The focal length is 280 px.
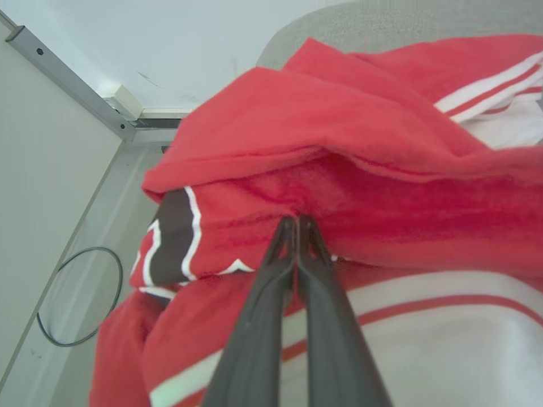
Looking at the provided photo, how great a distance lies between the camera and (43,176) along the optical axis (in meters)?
0.600

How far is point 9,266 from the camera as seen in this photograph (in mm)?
536

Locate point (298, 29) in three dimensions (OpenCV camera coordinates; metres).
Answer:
(0.032, -0.205, 0.324)

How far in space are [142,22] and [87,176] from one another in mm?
380

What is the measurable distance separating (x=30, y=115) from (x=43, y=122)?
0.084ft

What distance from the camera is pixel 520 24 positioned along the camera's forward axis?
202 millimetres

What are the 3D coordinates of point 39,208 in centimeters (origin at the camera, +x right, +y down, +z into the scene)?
(-49.2, 1.0, 59.5)

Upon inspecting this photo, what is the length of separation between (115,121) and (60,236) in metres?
0.305

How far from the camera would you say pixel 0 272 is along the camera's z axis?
1.704 feet

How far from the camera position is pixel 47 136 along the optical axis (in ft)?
1.972

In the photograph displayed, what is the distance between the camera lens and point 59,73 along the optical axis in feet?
1.973

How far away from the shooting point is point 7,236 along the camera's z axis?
21.21 inches

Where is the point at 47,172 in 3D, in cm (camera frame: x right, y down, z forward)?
(-48.2, -6.6, 60.7)

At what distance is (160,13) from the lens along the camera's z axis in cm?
48.8

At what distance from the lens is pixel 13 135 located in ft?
1.788

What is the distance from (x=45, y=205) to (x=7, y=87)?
236 millimetres
